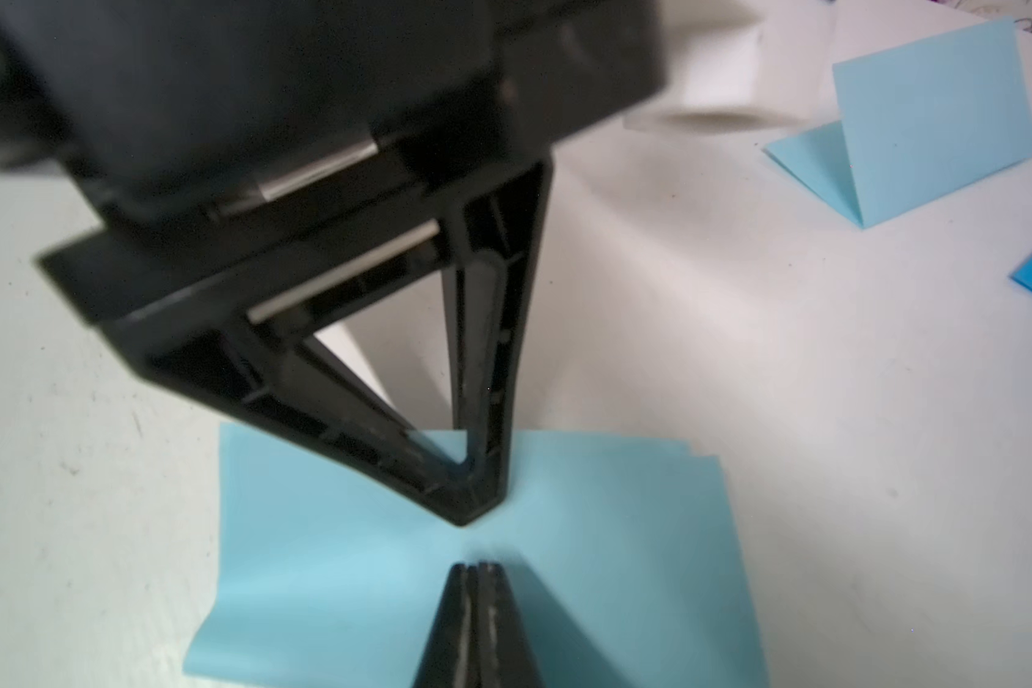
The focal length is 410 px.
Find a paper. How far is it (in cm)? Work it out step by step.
Location: (935, 122)
Opposite edges: (879, 53), (922, 203)
Apparent span = √((922 − 879)² + (203 − 53)²) = 156 px
Actual span ≈ 6.2 cm
Distance = focal length × actual span / apparent span = 410 × 6.2 / 156 = 16.3 cm
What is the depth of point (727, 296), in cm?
15.0
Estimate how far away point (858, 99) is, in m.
0.162
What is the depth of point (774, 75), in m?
0.077
